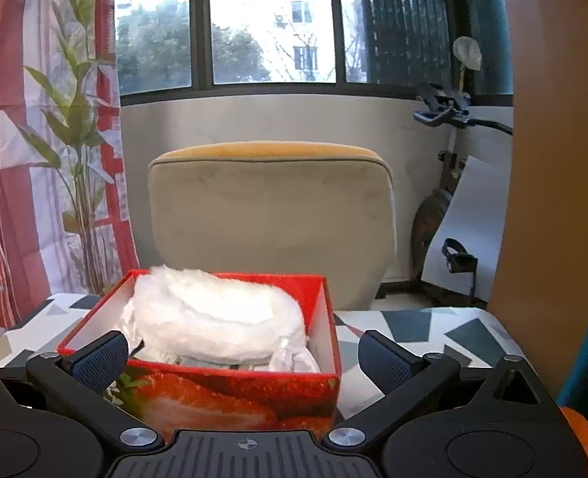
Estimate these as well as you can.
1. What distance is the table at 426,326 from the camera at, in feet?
2.1 ft
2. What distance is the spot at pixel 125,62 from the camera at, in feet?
5.5 ft
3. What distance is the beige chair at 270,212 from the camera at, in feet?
1.9 ft
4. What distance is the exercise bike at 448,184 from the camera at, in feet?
4.9 ft
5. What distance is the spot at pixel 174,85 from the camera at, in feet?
5.8 ft
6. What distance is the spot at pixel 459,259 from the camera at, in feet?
3.6 ft
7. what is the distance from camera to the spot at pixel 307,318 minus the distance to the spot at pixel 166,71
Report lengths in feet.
-3.9 ft
